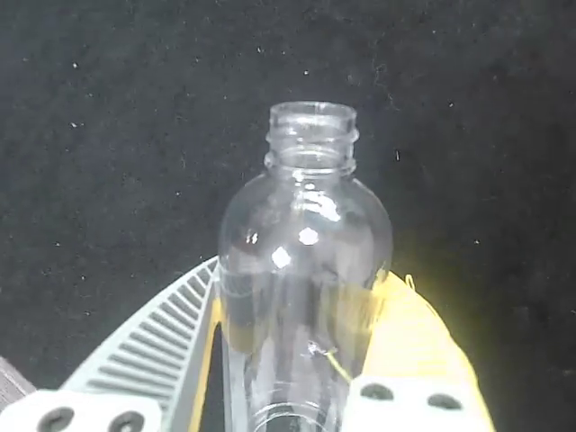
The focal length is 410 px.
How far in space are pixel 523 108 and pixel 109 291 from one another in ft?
0.57

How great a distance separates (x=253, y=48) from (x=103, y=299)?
0.12 m

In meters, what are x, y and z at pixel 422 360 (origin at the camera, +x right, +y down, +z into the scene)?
(0.031, 0.032, 0.089)

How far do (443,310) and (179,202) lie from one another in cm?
11.1

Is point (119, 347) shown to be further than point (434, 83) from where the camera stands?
No

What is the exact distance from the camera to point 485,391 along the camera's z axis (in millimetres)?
161

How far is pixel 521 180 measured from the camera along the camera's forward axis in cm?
14.5

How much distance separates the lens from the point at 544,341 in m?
0.15

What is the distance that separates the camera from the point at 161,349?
0.09m

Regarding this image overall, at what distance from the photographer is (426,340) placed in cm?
9.4

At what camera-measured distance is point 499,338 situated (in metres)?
0.16

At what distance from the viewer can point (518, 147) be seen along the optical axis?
0.467ft

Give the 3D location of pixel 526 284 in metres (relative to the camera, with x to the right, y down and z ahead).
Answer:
(0.092, 0.028, 0.151)

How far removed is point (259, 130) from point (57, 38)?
85mm

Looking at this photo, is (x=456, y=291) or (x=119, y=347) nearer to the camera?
(x=119, y=347)

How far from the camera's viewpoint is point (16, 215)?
6.83 inches

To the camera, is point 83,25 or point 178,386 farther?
point 83,25
